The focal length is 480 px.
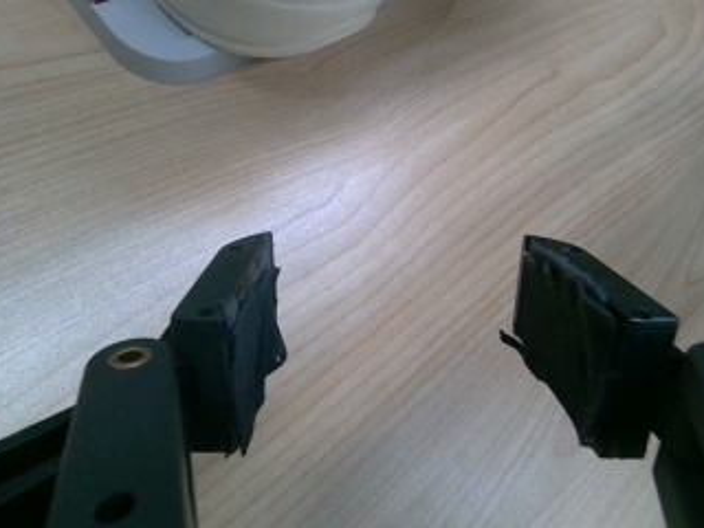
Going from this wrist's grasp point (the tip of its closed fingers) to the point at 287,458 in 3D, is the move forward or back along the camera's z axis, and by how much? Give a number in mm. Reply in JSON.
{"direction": "forward", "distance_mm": 31}

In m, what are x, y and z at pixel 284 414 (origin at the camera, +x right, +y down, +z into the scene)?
(-0.021, 0.046, 0.147)

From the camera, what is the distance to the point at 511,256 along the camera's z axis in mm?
202

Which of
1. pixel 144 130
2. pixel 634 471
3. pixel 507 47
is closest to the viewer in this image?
pixel 144 130

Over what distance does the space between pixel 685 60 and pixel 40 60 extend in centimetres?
37.0

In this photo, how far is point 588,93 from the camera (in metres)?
0.26

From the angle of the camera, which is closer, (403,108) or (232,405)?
(232,405)

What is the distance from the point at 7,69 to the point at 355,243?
0.12 metres

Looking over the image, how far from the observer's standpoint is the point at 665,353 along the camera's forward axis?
2.82 inches

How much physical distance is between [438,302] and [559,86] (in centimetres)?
15.3

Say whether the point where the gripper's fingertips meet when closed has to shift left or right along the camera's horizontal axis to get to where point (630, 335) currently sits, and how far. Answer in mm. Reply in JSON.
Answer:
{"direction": "right", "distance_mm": 32}

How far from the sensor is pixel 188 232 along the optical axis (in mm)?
154

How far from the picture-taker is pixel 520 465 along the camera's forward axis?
0.17 metres

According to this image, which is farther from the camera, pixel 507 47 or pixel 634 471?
pixel 507 47

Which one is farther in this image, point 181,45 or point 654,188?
point 654,188

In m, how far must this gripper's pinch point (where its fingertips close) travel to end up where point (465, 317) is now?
0.08

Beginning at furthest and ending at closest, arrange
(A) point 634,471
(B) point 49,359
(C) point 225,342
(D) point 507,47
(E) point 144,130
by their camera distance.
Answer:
(D) point 507,47
(A) point 634,471
(E) point 144,130
(B) point 49,359
(C) point 225,342

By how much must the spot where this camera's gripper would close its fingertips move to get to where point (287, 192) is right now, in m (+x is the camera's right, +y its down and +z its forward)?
(-0.033, -0.028, 0.060)

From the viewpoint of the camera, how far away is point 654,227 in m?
0.25

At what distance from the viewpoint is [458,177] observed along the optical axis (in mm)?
206

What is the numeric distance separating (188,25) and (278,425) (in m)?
0.14

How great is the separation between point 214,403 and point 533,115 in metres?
0.22

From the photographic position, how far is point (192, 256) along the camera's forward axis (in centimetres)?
15.2

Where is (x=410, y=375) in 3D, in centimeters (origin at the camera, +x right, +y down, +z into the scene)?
(2.0, 3.9, 16.7)

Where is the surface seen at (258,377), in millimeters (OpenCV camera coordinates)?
(-18, 21, 90)

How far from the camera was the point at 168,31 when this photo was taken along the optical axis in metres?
0.16
